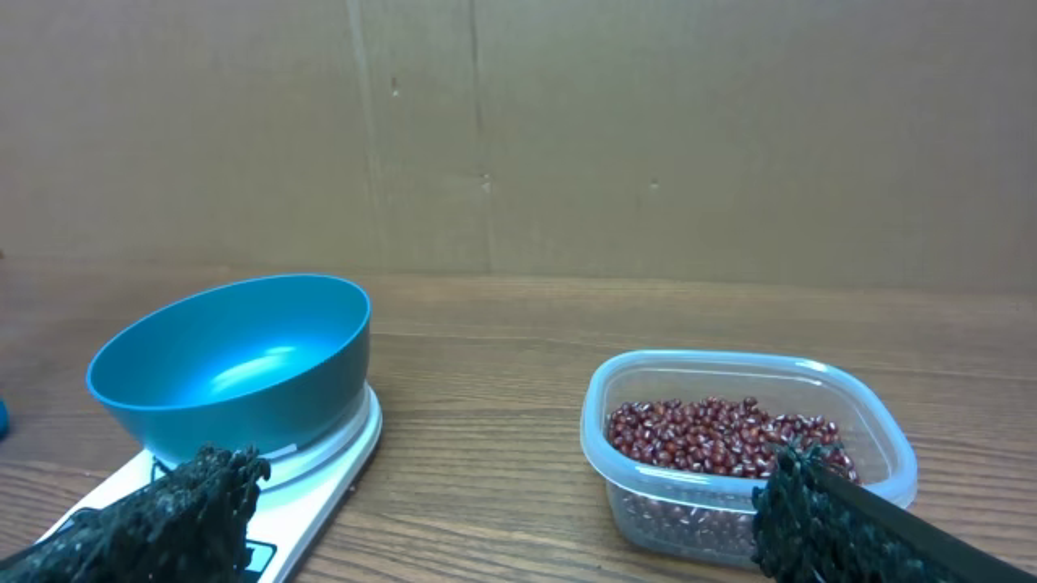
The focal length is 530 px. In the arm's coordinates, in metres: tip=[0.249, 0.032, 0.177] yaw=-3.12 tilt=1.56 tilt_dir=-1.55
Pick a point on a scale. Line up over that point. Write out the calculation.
Scale: at (315, 472)
Going straight down, the gripper lands: below the picture
Gap right in the picture ~ -0.131 m
Gap up in the picture ~ 0.175 m
Picture right, in the arm's axes = (cos(yaw), sin(yaw)) = (cos(-3.12), sin(-3.12)) = (-1.000, -0.022)
Picture up, in the arm's axes = (-sin(yaw), cos(yaw)) = (0.022, -1.000)
Move = gap right * picture right + gap up * picture up = -0.131 * (-1.000, -0.022) + 0.175 * (0.022, -1.000) = (0.135, -0.172) m
Goal = tip + move = (0.249, 0.032) + (0.135, -0.172) = (0.384, -0.140) m
Distance to move = sqrt(0.135**2 + (-0.172)**2) = 0.219 m
Lined up already (within 0.02 m)? 0.219 >= 0.02, so no
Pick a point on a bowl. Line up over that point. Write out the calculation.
Bowl: at (232, 373)
Going straight down, the gripper lands: below the picture
Gap right in the picture ~ -0.220 m
Gap up in the picture ~ 0.259 m
Picture right, in the arm's axes = (cos(yaw), sin(yaw)) = (cos(-3.12), sin(-3.12)) = (-1.000, -0.022)
Picture up, in the arm's axes = (-sin(yaw), cos(yaw)) = (0.022, -1.000)
Move = gap right * picture right + gap up * picture up = -0.220 * (-1.000, -0.022) + 0.259 * (0.022, -1.000) = (0.226, -0.254) m
Goal = tip + move = (0.249, 0.032) + (0.226, -0.254) = (0.475, -0.222) m
Distance to move = sqrt(0.226**2 + (-0.254)**2) = 0.340 m
Lined up already (within 0.02 m)? 0.340 >= 0.02, so no
